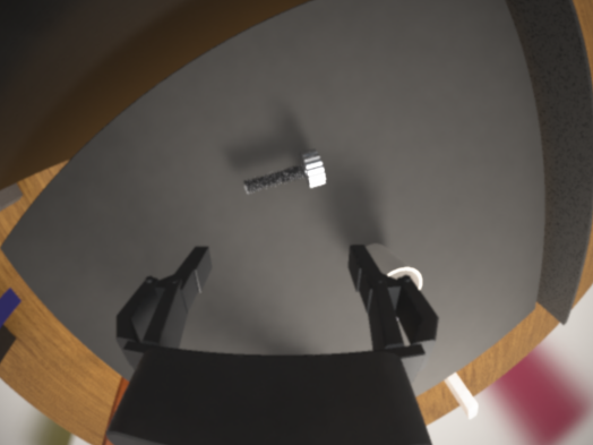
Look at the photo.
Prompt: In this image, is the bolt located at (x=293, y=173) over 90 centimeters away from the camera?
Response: No.

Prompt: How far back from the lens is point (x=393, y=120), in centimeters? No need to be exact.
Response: 37 centimeters.

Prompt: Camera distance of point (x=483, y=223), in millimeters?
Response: 477 millimeters.

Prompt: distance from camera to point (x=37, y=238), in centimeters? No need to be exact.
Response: 34 centimeters.

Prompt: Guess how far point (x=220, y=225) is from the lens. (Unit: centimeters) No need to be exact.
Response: 39 centimeters.

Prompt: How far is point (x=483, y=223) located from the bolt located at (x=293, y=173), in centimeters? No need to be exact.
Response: 41 centimeters.

